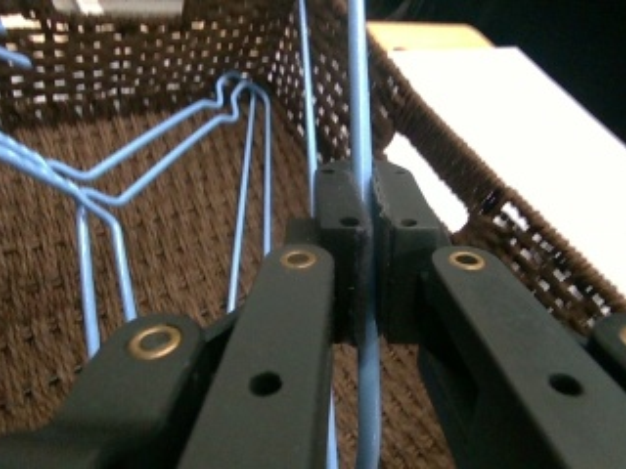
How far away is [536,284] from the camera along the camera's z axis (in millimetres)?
228

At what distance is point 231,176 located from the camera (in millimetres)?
315

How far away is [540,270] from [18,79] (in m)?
0.34

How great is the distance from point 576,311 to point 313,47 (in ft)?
0.83

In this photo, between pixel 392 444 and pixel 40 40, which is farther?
pixel 40 40

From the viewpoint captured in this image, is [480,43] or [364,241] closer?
[364,241]

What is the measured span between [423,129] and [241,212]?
133mm

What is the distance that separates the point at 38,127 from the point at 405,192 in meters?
0.28

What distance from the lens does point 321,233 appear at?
3.44 inches

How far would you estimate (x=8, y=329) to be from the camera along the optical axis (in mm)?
207

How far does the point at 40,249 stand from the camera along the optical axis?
23.7 cm

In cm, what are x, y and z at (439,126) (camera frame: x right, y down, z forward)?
(7.7, -6.6, 25.4)

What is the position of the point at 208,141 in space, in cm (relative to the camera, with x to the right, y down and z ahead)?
(-8.0, -7.1, 32.7)

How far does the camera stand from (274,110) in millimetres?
374

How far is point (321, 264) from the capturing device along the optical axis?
79 millimetres

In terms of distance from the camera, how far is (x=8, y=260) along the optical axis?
0.23m

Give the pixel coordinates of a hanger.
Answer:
(358, 118)

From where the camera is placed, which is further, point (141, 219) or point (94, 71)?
point (94, 71)
